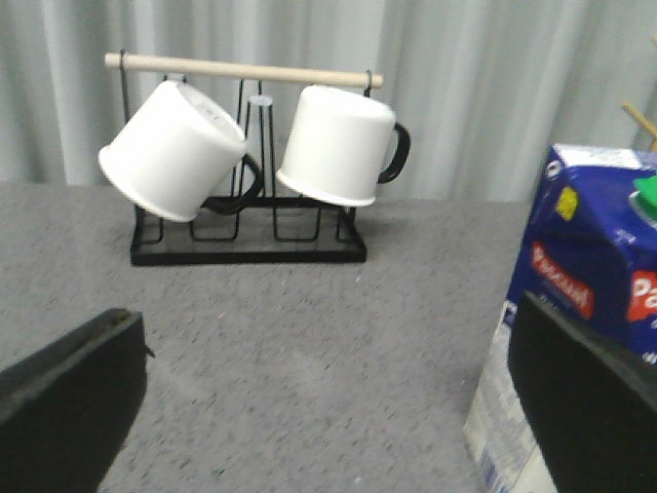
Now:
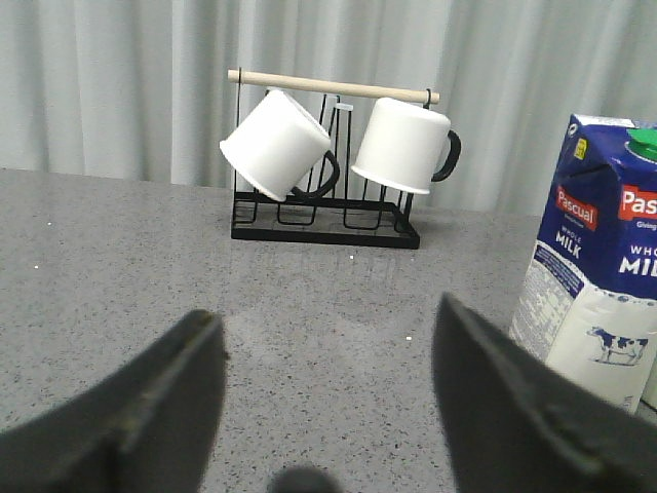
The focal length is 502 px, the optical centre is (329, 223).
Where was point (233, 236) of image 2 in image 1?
[133, 263]
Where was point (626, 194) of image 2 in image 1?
[638, 284]
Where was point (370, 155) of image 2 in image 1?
[298, 161]
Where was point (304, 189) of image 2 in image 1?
[226, 194]
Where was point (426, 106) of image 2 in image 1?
[366, 92]
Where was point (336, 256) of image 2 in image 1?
[263, 282]
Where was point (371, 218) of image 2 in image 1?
[309, 221]
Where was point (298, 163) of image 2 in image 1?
[203, 177]
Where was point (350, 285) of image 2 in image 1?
[278, 328]
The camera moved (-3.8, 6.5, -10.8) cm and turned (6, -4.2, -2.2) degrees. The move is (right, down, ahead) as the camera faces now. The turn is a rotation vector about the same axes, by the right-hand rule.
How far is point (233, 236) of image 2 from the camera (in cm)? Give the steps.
In image 1: (133, 263)
Lens distortion: small
With the camera's turn undone = (133, 263) rotated by (-6, 4.2, 2.2) degrees = (170, 308)
Shift in y = 308 − 236 = 72 px
Pixels from centre = 308 − 223 = 85 px
Depth = (focal length × move down − pixels from centre × move ahead) ÷ shift = (502 × 6.5 − 85 × (-10.8)) ÷ 72 = (3263 − (-918)) ÷ 72 = 4181 ÷ 72 = 58.1 cm
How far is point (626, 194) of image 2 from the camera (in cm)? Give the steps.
In image 1: (638, 284)
Lens distortion: small
With the camera's turn undone = (638, 284) rotated by (-6, 4.2, 2.2) degrees = (695, 356)
Shift in y = 356 − 194 = 162 px
Pixels from centre = 356 − 223 = 133 px
Depth = (focal length × move down − pixels from centre × move ahead) ÷ shift = (502 × 6.5 − 133 × (-10.8)) ÷ 162 = (3263 − (-1436.4)) ÷ 162 = 4699.4 ÷ 162 = 29.0 cm
